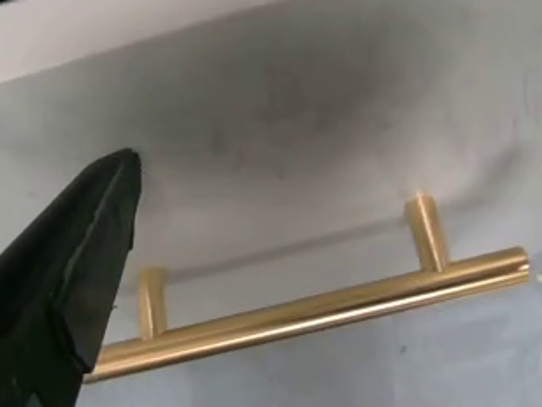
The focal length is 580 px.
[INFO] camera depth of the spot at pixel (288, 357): 613mm
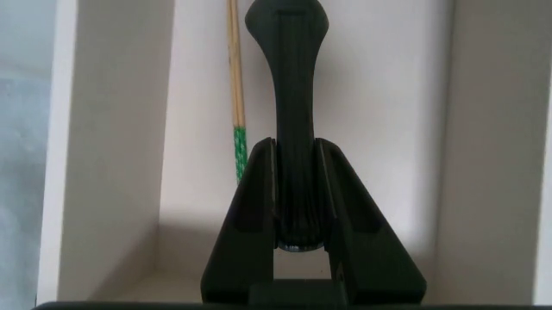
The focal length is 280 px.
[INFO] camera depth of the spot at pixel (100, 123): 253mm
